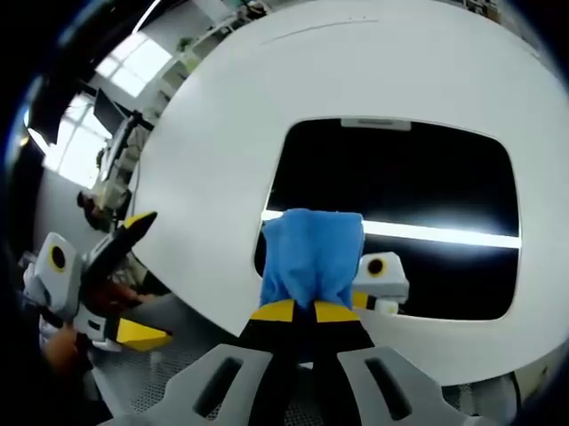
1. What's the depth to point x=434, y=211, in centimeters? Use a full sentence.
Along the camera's viewing axis, point x=434, y=211 is 11.0 cm out.
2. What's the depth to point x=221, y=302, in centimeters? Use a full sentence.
Along the camera's viewing axis, point x=221, y=302 is 17.1 cm out.
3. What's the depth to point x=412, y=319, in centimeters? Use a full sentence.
Along the camera's viewing axis, point x=412, y=319 is 10.0 cm out.
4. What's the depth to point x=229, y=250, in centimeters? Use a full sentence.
Along the camera's viewing axis, point x=229, y=250 is 18.2 cm out.
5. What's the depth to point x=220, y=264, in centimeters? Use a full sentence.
Along the camera's viewing axis, point x=220, y=264 is 18.3 cm out.
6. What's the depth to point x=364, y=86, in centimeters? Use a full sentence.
Along the camera's viewing axis, point x=364, y=86 is 16.8 cm out.
